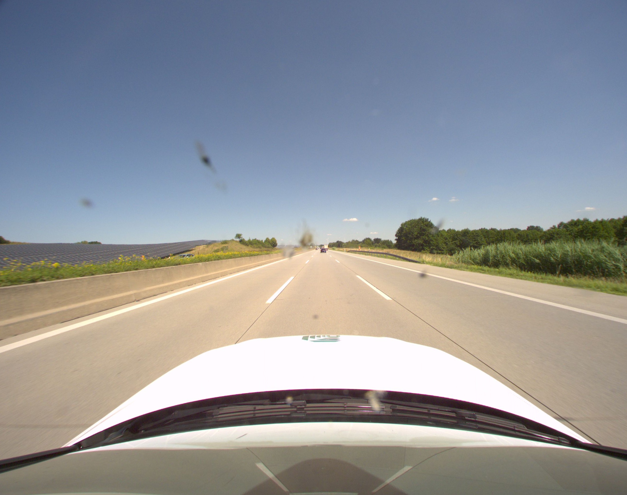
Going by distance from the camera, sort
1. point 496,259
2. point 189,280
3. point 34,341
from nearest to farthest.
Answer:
point 34,341
point 189,280
point 496,259

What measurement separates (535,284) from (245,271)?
48.6 feet

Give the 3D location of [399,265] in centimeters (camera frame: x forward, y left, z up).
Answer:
(1907, -667, -153)

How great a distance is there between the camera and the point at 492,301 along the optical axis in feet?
20.8

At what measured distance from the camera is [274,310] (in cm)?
575

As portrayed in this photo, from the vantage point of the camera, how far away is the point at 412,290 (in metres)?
7.95

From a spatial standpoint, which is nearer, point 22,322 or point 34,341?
point 34,341

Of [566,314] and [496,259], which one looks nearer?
[566,314]

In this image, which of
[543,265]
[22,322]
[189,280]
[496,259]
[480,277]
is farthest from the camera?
[496,259]

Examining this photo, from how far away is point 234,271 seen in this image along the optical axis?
15506 mm

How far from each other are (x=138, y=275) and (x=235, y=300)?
11.2 ft

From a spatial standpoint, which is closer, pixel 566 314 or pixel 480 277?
pixel 566 314

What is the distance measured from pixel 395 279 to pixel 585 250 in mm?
9316

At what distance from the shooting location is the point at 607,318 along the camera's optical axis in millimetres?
4712

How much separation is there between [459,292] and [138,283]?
33.8 ft

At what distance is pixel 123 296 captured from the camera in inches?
268

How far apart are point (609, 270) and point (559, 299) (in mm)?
7759

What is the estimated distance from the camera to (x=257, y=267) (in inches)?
771

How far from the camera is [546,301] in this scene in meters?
6.40

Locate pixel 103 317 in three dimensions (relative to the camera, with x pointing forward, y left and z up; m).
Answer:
(5.43, 4.95, -1.63)

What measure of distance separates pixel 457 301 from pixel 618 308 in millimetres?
3334

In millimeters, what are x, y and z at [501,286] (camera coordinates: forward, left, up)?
(8631, -6770, -1449)

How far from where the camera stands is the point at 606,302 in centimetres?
595
